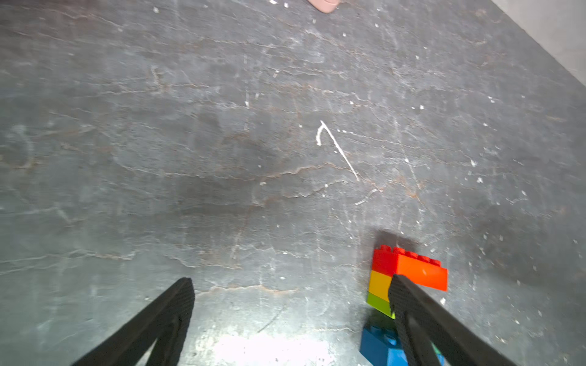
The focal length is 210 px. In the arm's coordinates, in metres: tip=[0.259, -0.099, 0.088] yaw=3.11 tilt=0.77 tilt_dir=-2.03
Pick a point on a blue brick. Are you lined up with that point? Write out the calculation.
Blue brick: at (381, 348)
Going straight down, the gripper lands at: (256, 262)
Error right in the picture: about 0.101 m
Error up in the picture: about -0.067 m
Picture right, in the arm's axes = (cos(yaw), sin(yaw)) = (cos(3.11), sin(3.11)) = (-1.000, 0.032)
Picture up, in the arm's axes = (-sin(yaw), cos(yaw)) = (-0.032, -1.000)
Move = error right * picture right + error up * picture up = 0.101 * (-1.000, 0.032) + (-0.067) * (-0.032, -1.000) = (-0.099, 0.070) m
Target = tip + move = (0.259, -0.099) + (-0.099, 0.070) = (0.160, -0.029) m
Length of the move = sqrt((-0.099)^2 + 0.070^2) = 0.121 m
Lined up (within 0.02 m)? 0.121 >= 0.02, so no
